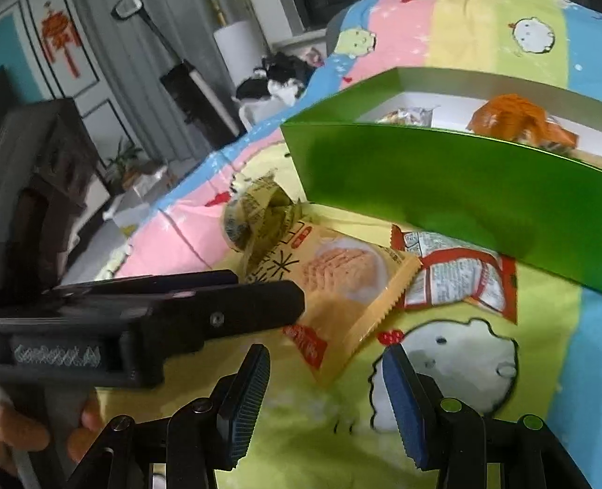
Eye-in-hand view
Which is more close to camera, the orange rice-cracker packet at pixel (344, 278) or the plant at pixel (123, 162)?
orange rice-cracker packet

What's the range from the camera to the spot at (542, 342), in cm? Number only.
10.1

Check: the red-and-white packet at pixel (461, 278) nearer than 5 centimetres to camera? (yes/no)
No

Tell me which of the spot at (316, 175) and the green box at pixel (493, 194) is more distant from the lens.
spot at (316, 175)

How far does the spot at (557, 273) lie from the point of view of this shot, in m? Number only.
0.117

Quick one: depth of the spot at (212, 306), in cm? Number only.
8.9

